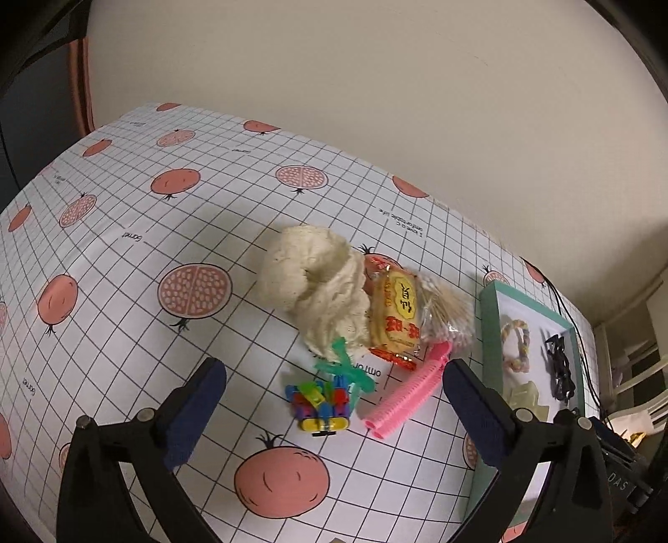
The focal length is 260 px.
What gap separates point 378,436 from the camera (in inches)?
6.66

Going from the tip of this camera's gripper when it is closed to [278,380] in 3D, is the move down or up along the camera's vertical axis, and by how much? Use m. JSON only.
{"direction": "down", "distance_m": 0.038}

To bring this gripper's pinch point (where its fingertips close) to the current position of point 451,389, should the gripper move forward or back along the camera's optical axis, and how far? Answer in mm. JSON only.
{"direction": "back", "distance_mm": 35}

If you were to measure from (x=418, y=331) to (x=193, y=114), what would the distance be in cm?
57.5

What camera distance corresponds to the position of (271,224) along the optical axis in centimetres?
27.2

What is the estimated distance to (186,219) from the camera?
9.74 inches

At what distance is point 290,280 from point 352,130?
32.1 cm

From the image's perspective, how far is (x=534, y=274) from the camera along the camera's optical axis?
37.0cm

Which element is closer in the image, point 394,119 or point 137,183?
point 137,183

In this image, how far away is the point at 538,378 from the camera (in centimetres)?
24.8

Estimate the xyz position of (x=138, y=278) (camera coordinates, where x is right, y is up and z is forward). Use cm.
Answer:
(-18.9, 0.8, 19.7)

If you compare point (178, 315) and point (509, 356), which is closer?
point (178, 315)

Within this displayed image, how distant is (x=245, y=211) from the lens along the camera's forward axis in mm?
274

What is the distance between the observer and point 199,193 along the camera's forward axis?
27.4cm

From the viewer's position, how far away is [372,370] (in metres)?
0.213

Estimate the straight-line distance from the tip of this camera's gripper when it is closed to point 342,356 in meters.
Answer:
0.067

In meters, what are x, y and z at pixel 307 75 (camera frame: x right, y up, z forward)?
(-0.044, 0.363, 0.329)

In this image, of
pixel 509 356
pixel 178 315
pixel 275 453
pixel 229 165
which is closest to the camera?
pixel 275 453

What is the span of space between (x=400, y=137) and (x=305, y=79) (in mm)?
197

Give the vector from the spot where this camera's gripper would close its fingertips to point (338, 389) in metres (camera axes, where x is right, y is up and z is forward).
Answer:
(0.004, -0.036, 0.036)

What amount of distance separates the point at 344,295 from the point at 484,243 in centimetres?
30.5

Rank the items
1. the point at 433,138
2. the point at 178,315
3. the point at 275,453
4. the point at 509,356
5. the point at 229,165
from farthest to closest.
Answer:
the point at 433,138
the point at 229,165
the point at 509,356
the point at 178,315
the point at 275,453

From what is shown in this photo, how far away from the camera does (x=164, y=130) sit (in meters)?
0.342

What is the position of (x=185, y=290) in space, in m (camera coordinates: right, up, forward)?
(-0.134, -0.003, 0.207)

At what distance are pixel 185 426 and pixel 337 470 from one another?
0.145m

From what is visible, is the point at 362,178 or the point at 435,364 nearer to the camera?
the point at 435,364

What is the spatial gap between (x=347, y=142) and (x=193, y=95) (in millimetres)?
388
